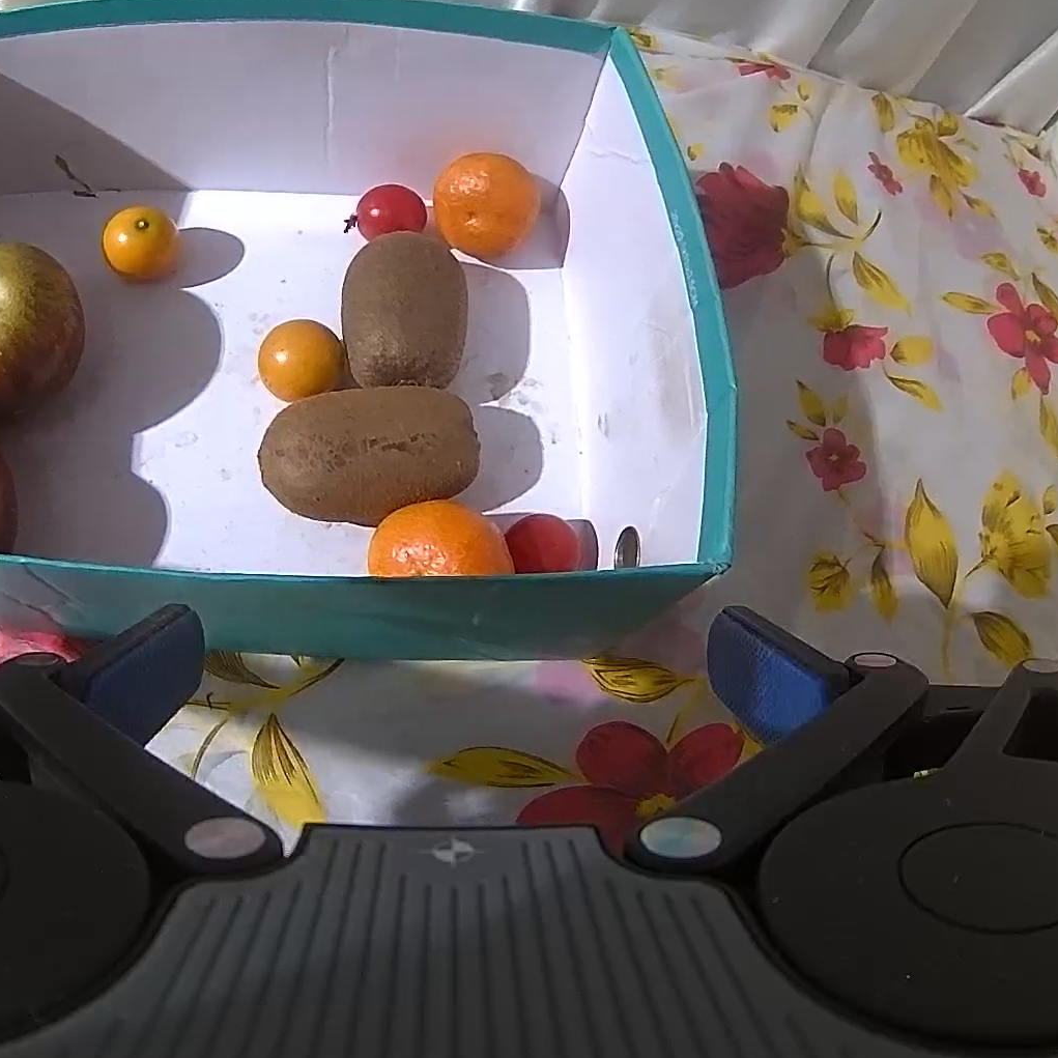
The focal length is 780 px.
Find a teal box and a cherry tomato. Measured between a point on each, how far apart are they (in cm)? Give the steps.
Teal box: pixel (249, 114), depth ≈ 29.6 cm
Cherry tomato: pixel (388, 207), depth ≈ 31.4 cm
Difference across the image ≈ 6.9 cm
Depth difference = 31.4 - 29.6 = 1.8 cm
Total distance = √(difference across the image² + depth difference²) = √(6.9² + 1.8²) = 7.1 cm
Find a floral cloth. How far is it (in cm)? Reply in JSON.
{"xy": [974, 483], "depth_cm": 31.8}
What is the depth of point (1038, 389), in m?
0.352
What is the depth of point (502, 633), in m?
0.214
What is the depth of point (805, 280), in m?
0.354
